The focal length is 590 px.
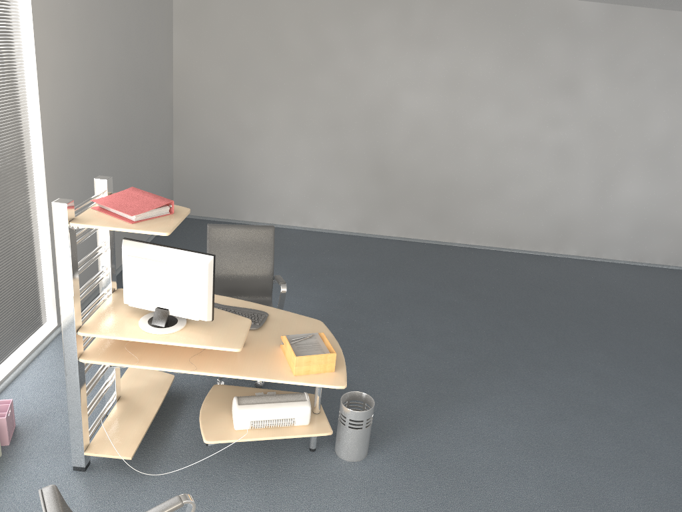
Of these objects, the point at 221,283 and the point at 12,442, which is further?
the point at 221,283

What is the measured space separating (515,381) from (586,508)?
132cm

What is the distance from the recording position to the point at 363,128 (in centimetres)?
710

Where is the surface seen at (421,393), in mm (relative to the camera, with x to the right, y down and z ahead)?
(595, 1014, 4376)

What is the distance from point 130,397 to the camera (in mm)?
3760

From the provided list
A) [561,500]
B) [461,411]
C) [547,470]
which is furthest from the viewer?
[461,411]

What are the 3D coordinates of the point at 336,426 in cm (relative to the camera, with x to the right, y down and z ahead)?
(-3, 113, 391)

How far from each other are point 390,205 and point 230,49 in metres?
2.66

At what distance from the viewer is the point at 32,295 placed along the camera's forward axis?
435cm

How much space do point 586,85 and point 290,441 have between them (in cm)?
544

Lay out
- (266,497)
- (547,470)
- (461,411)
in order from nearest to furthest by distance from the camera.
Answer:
1. (266,497)
2. (547,470)
3. (461,411)

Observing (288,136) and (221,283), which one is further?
(288,136)

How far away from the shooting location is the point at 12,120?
3.87 m

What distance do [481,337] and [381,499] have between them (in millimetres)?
2312

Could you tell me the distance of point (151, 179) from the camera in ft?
21.5

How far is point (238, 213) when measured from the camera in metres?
7.54

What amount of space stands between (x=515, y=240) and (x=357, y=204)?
6.80 feet

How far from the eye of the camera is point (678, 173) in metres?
7.18

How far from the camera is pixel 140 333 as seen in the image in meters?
3.04

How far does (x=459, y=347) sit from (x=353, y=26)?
385 centimetres

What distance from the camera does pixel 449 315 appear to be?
565 cm

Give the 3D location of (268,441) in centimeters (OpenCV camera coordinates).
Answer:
(-46, 116, 371)

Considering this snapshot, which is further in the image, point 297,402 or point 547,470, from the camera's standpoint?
point 547,470
